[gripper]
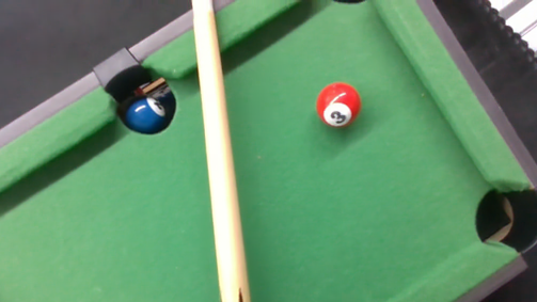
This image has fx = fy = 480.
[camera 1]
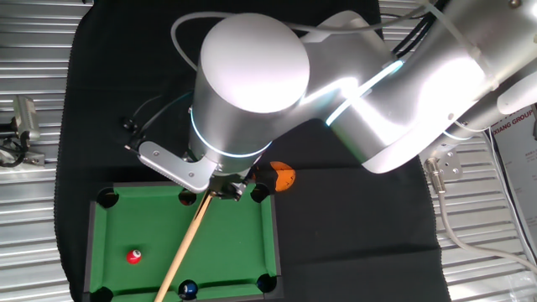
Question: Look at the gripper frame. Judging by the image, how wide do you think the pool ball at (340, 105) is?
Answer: About 24 mm

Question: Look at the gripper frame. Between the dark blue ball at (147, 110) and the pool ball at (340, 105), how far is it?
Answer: About 113 mm

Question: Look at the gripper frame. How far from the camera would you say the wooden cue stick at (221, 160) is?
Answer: About 261 mm

